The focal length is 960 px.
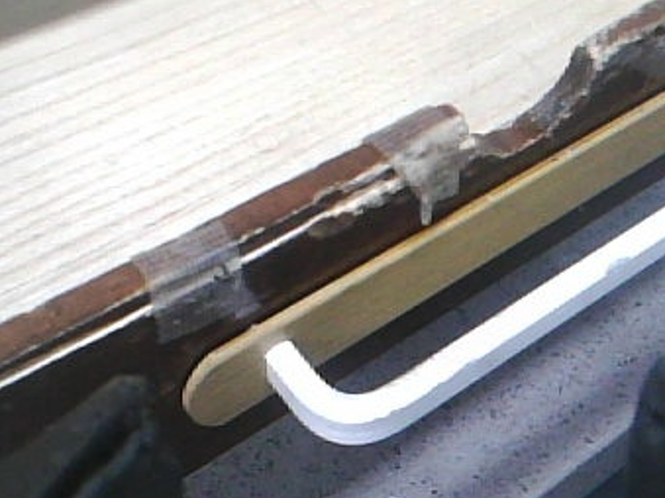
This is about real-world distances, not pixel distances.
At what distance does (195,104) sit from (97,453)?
0.779ft

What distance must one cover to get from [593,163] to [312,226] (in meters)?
0.092

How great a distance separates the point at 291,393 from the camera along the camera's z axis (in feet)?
0.720

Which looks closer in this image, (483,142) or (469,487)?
(483,142)

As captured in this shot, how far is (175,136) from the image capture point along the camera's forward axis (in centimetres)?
31.4

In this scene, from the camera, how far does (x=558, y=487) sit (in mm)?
359

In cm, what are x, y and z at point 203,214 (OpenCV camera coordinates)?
(-3.9, -1.0, 29.2)

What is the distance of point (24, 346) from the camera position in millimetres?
185

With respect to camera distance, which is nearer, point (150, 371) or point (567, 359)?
point (150, 371)

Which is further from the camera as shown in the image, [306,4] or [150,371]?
[306,4]

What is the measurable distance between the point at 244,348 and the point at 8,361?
0.052 metres

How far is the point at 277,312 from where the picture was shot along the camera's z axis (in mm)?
220

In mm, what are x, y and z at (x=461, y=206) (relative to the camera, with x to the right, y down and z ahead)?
(32, -10, 236)

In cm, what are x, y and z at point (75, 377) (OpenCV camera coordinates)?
(-5.0, 2.5, 19.5)

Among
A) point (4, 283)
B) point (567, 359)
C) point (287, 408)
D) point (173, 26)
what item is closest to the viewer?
point (287, 408)

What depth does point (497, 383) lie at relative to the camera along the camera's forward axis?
38.7cm

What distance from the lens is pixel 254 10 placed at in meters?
0.354

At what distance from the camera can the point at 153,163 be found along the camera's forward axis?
0.307 m

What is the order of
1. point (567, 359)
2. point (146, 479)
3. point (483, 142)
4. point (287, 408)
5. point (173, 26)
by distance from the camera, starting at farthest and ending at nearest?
1. point (567, 359)
2. point (173, 26)
3. point (287, 408)
4. point (483, 142)
5. point (146, 479)

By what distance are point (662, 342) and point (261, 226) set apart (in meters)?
0.248

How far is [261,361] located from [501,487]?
0.167 m

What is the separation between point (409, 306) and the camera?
0.811ft

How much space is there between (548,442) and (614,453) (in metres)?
0.031
